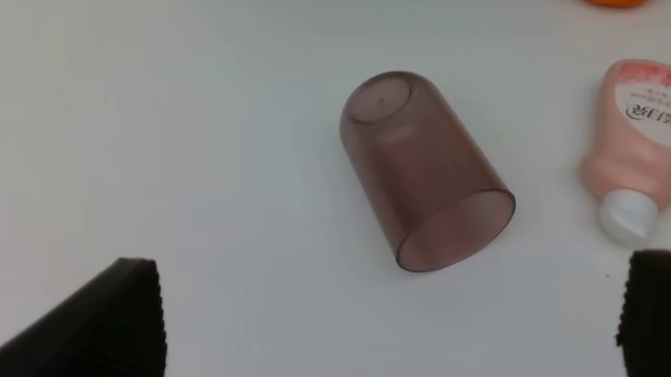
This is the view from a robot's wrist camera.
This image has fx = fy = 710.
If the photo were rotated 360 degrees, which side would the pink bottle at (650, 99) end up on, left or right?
Right.

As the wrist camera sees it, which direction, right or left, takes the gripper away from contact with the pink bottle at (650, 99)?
Left.

